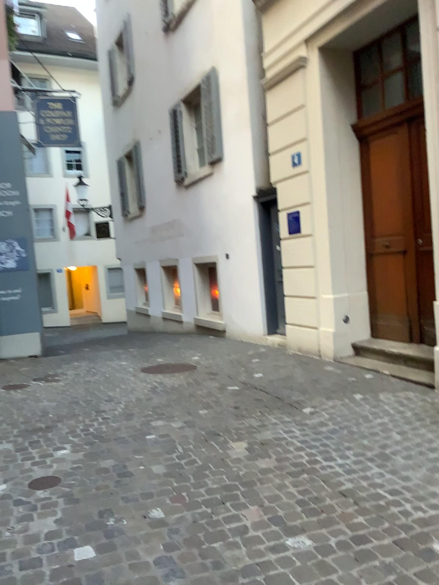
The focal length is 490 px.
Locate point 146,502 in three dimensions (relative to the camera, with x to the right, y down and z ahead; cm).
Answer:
(-38, 114, 256)

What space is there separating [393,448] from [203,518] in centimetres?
149

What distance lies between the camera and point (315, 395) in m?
4.41

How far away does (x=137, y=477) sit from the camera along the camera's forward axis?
9.37 feet

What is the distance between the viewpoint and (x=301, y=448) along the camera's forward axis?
327cm

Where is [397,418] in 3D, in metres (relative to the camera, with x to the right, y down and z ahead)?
(1.39, 1.02, 3.76)

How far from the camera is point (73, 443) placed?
3391 millimetres

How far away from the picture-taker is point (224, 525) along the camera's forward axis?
7.68ft

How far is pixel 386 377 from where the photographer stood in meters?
4.81

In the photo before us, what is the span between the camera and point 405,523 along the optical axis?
2.34 meters

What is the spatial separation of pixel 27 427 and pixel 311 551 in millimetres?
2458

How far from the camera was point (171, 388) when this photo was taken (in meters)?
4.88

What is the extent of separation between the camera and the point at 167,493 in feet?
8.73

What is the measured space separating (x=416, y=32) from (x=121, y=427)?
4.16 metres

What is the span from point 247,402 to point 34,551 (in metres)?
2.41

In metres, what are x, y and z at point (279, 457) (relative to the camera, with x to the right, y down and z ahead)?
(0.39, 1.10, 3.13)
